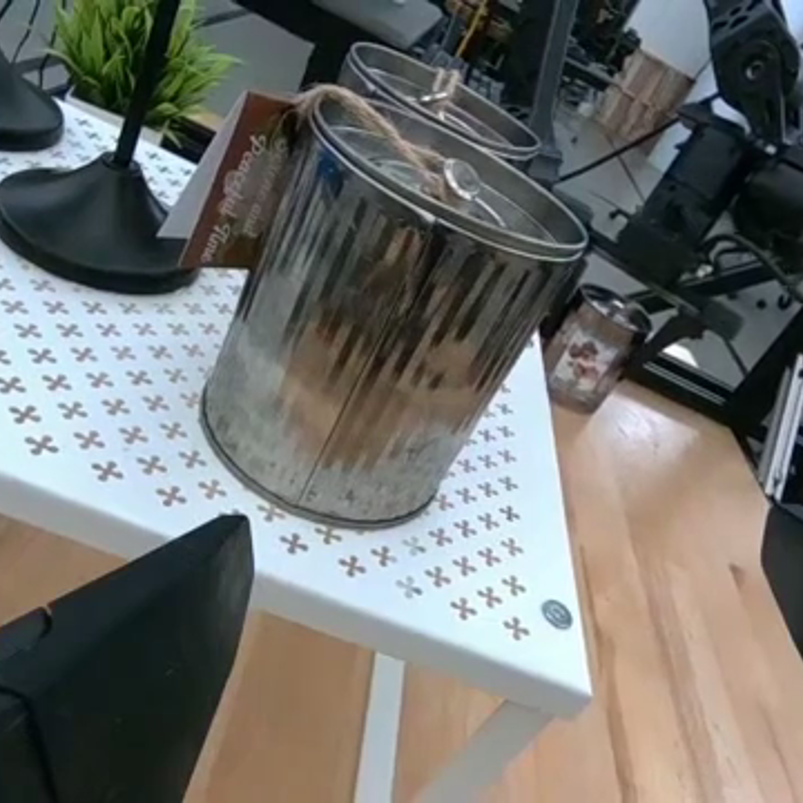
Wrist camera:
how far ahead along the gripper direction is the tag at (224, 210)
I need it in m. 0.096 m.
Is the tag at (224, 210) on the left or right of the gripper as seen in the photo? Left.
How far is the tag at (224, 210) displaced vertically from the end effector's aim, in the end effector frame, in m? 0.040 m up in the wrist view.
